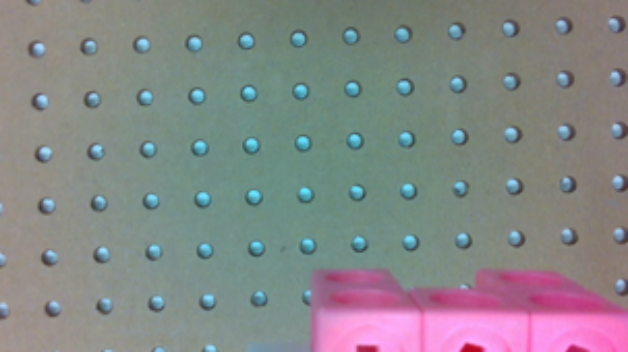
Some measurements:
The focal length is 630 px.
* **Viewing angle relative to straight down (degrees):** 3°
